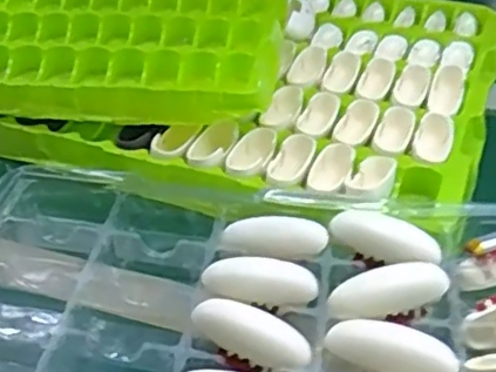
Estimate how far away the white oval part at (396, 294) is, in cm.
39.7
